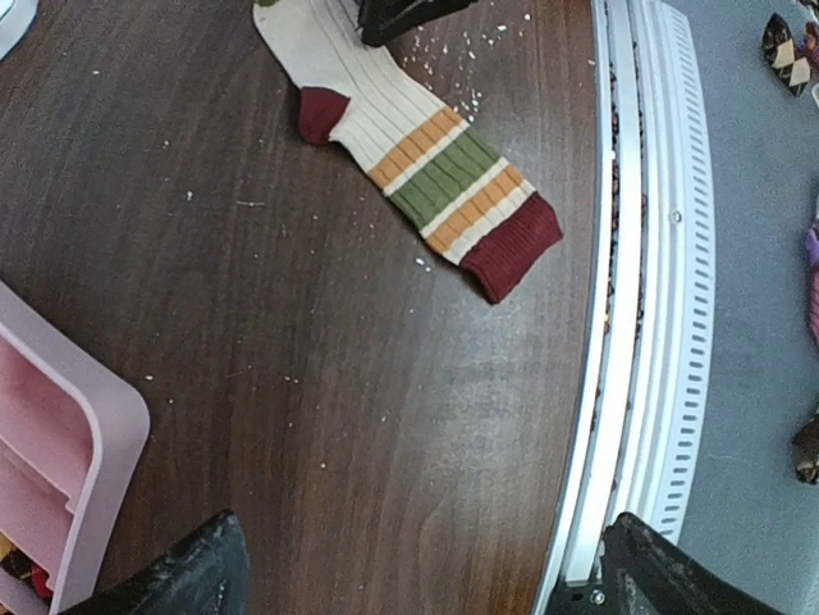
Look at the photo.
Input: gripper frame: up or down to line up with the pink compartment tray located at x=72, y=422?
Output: down
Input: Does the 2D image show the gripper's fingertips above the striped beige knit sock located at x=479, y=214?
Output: no
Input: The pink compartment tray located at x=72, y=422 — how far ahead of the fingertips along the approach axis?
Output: approx. 0.107 m
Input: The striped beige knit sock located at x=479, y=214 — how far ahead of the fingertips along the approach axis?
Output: approx. 0.222 m
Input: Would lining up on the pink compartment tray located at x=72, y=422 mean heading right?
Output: no
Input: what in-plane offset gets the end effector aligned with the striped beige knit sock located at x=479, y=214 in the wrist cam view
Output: 0.036 m to the right, 0.036 m up
